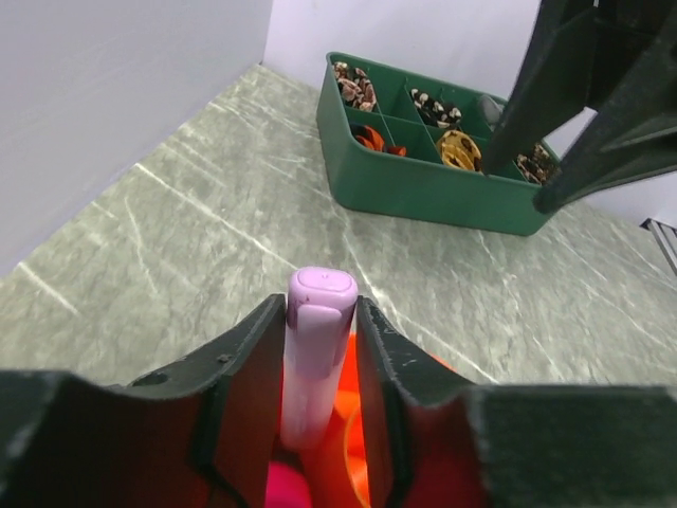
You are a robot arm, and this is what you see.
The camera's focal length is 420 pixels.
Out of the spot at pixel (418,145) and the spot at pixel (385,464), closest to the camera is the spot at pixel (385,464).
The depth at the lilac marker near (321,291) is 140 millimetres.
The spot at pixel (423,157) lies at roughly 504 millimetres from the camera.
Between the spot at pixel (59,205) and the spot at pixel (559,324), the greater distance from the camera belongs to the spot at pixel (559,324).
The distance from the camera to the spot at pixel (281,220) is 421 millimetres.
Looking through the camera, the spot at pixel (223,252) is about 369 millimetres away.
distance from the spot at pixel (385,464) to the lilac marker near (321,291) is roughly 84 millimetres
